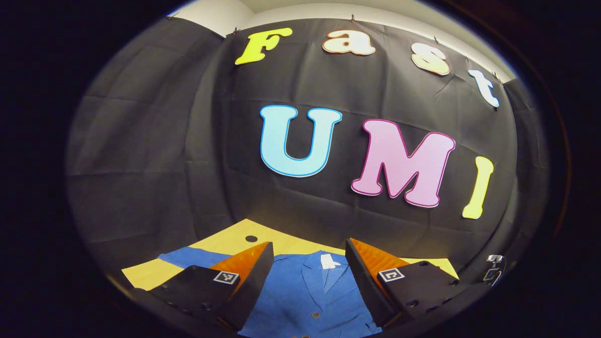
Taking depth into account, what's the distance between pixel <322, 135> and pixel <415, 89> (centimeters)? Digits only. 43.9
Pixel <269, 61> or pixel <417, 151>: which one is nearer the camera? pixel <417, 151>
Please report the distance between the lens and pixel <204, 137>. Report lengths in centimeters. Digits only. 79.5
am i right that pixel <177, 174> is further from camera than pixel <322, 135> Yes
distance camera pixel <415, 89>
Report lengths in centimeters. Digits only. 42.9
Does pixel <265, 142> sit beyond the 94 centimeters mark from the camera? No
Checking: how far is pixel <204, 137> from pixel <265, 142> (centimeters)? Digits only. 43.1
